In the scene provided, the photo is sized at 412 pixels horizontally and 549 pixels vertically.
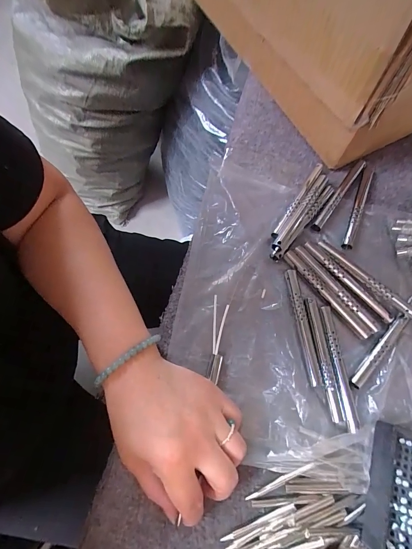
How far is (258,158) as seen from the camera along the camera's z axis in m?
0.360

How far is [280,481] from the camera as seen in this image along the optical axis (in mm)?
241

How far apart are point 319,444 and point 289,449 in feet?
0.081

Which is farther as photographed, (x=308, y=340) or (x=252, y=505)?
(x=308, y=340)

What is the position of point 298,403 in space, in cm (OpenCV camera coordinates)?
(8.1, 11.3, 26.3)

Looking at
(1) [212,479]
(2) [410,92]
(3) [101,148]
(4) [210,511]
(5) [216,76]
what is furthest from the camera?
(3) [101,148]

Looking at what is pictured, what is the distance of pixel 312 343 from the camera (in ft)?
0.919

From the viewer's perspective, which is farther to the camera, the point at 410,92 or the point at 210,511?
the point at 410,92

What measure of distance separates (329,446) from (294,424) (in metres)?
0.030

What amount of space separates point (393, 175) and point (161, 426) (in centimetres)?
37.2

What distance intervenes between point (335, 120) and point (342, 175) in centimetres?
6.5

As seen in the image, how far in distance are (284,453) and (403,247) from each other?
0.770 ft

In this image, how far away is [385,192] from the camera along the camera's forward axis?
34.8 centimetres

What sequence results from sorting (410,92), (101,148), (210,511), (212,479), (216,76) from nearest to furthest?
(212,479)
(210,511)
(410,92)
(216,76)
(101,148)

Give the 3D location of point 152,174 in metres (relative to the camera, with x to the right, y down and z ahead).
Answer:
(-0.192, -0.362, 1.080)

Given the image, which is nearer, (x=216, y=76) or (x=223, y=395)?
(x=223, y=395)

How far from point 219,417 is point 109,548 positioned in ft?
0.431

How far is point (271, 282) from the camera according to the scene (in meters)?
0.303

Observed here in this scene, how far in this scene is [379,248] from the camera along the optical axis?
1.053ft

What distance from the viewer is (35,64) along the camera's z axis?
62.9 centimetres

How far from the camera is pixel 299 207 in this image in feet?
1.063

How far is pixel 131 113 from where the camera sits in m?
0.685

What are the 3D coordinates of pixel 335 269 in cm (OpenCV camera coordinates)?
(13.0, -0.5, 30.2)
